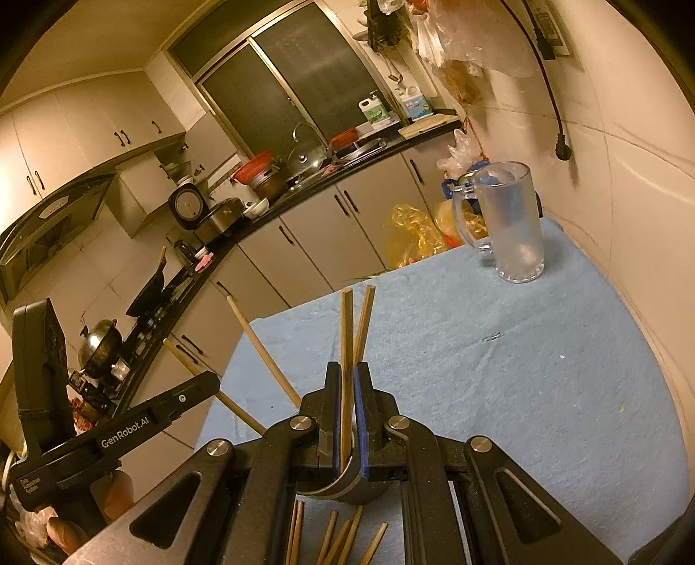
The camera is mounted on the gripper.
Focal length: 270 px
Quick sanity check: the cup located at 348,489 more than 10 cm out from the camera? yes
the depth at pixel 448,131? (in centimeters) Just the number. 98.2
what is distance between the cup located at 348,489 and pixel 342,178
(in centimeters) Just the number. 129.9
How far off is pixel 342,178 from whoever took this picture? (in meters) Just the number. 1.232
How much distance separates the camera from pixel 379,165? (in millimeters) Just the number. 1163
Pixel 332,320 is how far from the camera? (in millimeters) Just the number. 480
